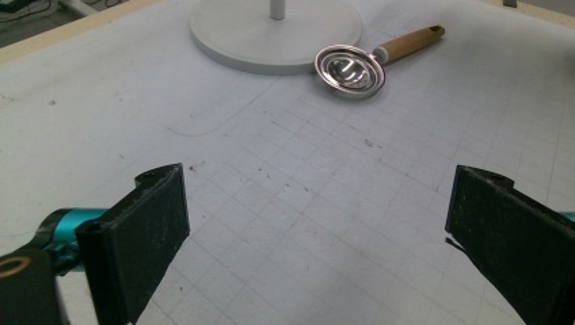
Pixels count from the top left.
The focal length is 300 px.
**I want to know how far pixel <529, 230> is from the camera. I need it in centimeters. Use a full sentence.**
Looking through the camera, pixel <529, 230> is about 6.8 cm away.

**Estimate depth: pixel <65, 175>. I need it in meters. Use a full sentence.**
Along the camera's viewing axis, pixel <65, 175> is 0.217 m out.

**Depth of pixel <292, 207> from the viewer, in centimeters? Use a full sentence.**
In camera coordinates, pixel <292, 207> has a depth of 20.9 cm.

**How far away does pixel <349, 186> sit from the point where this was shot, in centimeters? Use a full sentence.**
From the viewpoint of this photo, pixel <349, 186> is 22.3 cm away.

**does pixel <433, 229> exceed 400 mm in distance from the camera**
No.

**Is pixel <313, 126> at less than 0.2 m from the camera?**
No.

